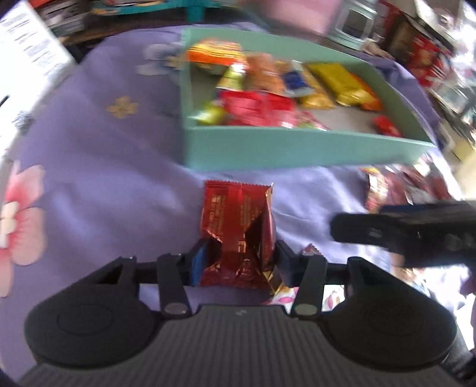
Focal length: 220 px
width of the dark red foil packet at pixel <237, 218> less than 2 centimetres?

No

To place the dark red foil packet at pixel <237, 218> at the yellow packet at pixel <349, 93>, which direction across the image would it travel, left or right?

Right

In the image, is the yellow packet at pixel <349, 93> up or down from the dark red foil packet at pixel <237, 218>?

Up

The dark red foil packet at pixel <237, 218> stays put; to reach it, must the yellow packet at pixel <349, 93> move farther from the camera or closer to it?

Closer

